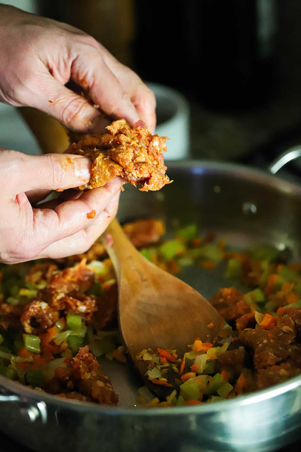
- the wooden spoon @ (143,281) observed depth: 52.0 cm.
